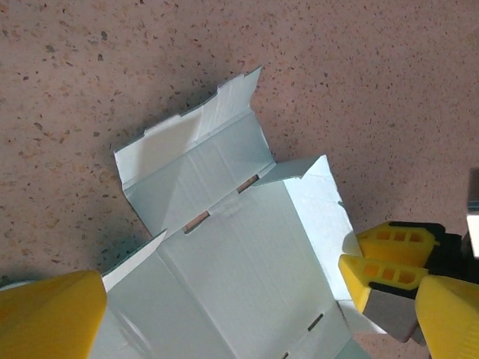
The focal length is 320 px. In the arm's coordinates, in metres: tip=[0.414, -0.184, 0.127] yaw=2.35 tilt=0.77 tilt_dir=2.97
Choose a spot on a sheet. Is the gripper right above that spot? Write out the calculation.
Sheet: pixel (240, 248)
Going straight down, the gripper lands at: (140, 225)
Offset right in the picture ≈ 0.070 m
Offset up in the picture ≈ -0.026 m
Picture right, in the arm's axes = (cos(yaw), sin(yaw)) = (cos(2.35), sin(2.35)) = (-0.703, 0.711)
Picture up, in the arm's axes = (-sin(yaw), cos(yaw)) = (-0.711, -0.703)
Move = offset right * picture right + offset up * picture up = 0.070 * (-0.703, 0.711) + (-0.026) * (-0.711, -0.703) = (-0.031, 0.068) m
New position = tip + move = (0.414, -0.184) + (-0.031, 0.068) = (0.383, -0.116) m
Length of the move = sqrt((-0.031)^2 + 0.068^2) = 0.075 m
Lined up (within 0.02 m)? 0.075 >= 0.02, so no
